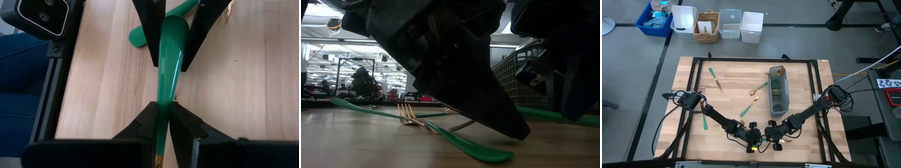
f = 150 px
Give me the in-plane correction for aiming the gripper at the handle at [163, 93]. Answer in millimetres. Digits only. Use signs: + is left and up.
(1, 15)
